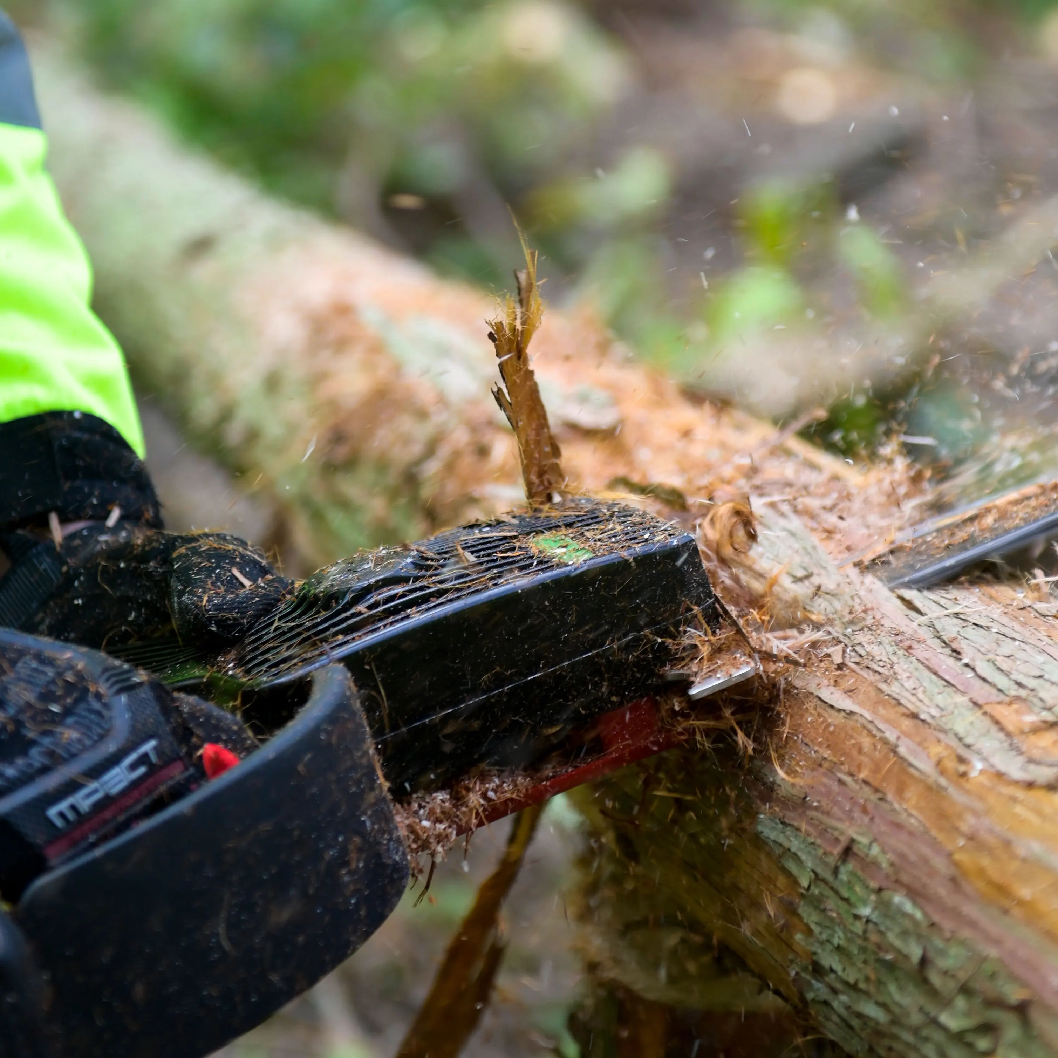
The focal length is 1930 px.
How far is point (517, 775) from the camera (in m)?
0.79
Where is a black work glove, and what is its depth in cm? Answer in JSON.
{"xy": [135, 591], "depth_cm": 84.3}
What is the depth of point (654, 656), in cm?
79.1
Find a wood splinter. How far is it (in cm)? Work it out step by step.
Location: (527, 388)
Edges: (521, 244), (541, 506)
Apparent size = √((541 − 521)² + (506 − 244)²) = 263 px
Physical size ≈ 12.1 cm
Depth = focal length × physical size / apparent size = 1930 × 12.1 / 263 = 88.8 cm
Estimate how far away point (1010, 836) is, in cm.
70.7
